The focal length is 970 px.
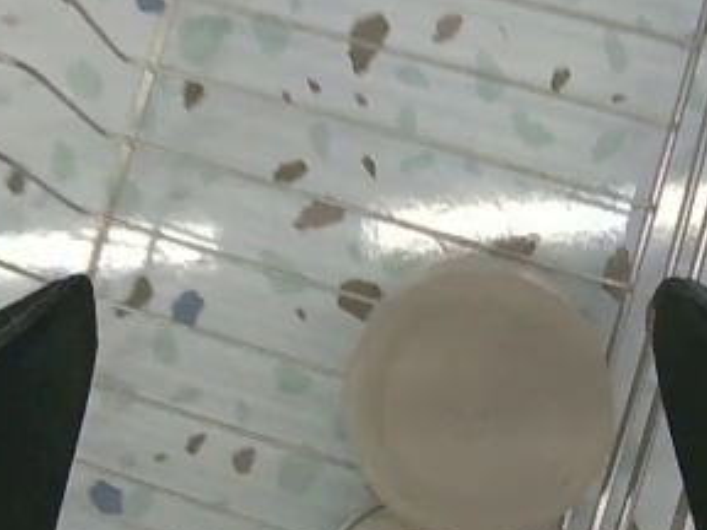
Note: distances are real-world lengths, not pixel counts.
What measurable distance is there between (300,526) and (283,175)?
0.448ft

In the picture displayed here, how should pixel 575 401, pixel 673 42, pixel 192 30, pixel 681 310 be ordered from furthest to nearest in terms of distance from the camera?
pixel 192 30, pixel 673 42, pixel 575 401, pixel 681 310

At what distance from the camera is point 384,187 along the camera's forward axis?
1.241 feet

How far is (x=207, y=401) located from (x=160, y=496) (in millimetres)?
42

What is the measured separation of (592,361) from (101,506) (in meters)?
0.248

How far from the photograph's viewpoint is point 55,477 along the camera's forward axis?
136 millimetres

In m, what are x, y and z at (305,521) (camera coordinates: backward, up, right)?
(-0.382, -0.098, -0.018)

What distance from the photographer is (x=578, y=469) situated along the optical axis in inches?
8.42

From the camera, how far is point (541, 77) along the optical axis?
1.210 ft

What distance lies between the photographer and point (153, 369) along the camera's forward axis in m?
0.392

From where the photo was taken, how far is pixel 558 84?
36.8 cm

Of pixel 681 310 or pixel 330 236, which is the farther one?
pixel 330 236

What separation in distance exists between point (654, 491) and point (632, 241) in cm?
9.3

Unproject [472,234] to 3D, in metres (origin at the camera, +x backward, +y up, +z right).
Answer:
(-0.373, 0.012, 0.046)

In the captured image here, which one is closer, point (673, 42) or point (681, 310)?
point (681, 310)

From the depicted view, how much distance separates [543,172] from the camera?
1.196 feet

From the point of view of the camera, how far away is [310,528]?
1.254 feet

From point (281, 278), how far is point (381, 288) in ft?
0.132

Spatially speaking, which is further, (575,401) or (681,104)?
(681,104)

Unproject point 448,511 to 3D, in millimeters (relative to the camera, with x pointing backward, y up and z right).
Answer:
(-218, -54, 21)

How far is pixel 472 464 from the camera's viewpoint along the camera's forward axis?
0.715 feet

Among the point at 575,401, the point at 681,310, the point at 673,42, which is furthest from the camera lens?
the point at 673,42

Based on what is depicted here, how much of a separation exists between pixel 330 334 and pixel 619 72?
15.1 cm
